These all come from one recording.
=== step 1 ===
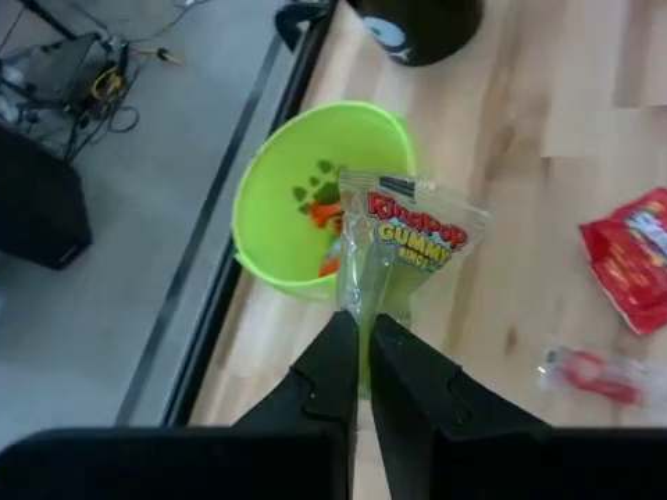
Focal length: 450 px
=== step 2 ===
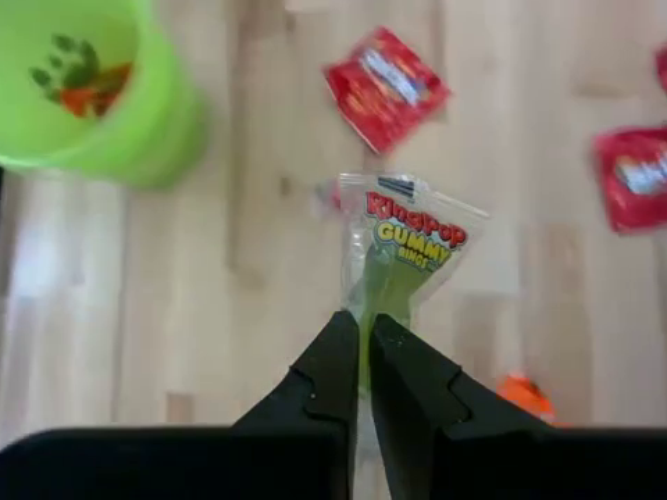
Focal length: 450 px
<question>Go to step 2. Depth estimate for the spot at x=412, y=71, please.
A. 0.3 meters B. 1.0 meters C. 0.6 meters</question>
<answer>A. 0.3 meters</answer>
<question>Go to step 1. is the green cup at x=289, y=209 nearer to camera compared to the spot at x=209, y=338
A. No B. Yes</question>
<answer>B. Yes</answer>
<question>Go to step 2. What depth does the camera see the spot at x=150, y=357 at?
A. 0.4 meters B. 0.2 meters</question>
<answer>A. 0.4 meters</answer>
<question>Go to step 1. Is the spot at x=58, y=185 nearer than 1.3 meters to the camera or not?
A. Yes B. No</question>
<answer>B. No</answer>
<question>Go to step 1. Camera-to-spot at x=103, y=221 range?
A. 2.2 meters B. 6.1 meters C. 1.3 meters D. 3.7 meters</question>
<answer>A. 2.2 meters</answer>
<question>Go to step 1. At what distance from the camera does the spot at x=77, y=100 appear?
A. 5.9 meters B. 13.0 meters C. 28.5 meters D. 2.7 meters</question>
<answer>D. 2.7 meters</answer>
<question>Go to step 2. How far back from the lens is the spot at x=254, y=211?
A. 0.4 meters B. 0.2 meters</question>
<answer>A. 0.4 meters</answer>
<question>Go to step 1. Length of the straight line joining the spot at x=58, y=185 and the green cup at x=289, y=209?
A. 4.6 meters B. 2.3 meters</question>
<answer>B. 2.3 meters</answer>
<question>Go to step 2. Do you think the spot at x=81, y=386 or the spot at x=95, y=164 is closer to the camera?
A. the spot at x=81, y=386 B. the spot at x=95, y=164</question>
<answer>B. the spot at x=95, y=164</answer>
